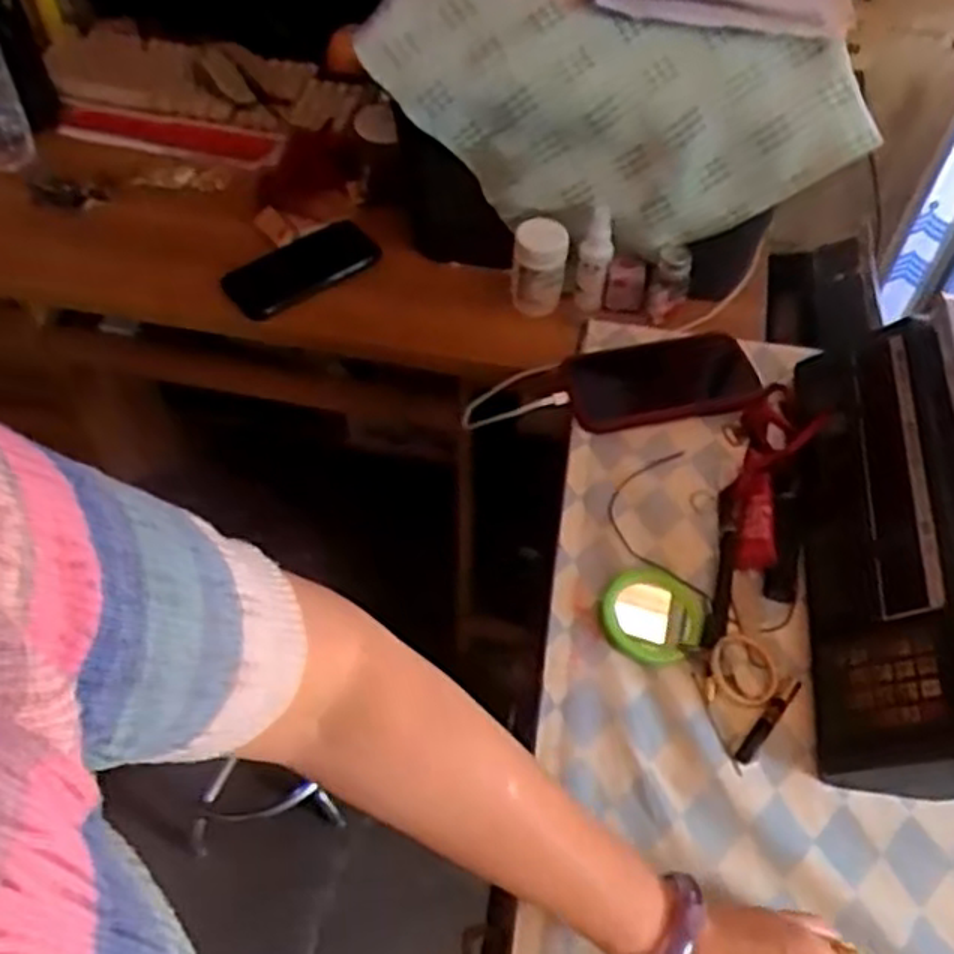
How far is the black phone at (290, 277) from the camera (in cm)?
102.3
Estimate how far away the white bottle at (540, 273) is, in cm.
96.5
